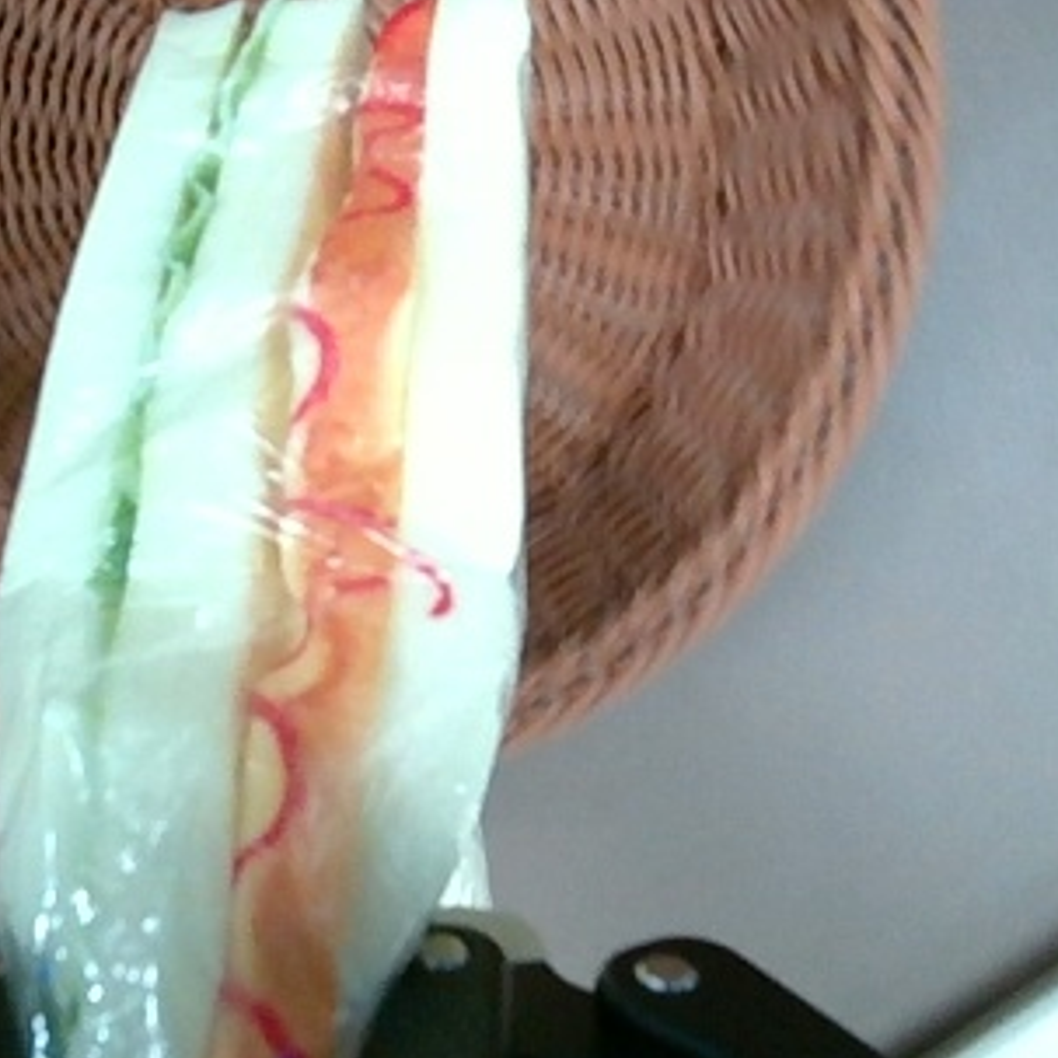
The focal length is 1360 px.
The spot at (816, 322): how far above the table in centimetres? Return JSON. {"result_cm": 4.8}
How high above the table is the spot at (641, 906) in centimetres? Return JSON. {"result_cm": 0.0}
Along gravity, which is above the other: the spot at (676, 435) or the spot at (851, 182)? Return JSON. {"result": "spot at (851, 182)"}
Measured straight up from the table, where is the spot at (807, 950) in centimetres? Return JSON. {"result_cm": 0.0}
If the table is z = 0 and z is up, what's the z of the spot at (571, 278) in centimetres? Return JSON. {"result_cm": 1.8}
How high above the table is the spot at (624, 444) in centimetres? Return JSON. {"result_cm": 2.0}
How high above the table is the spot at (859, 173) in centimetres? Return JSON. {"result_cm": 5.1}
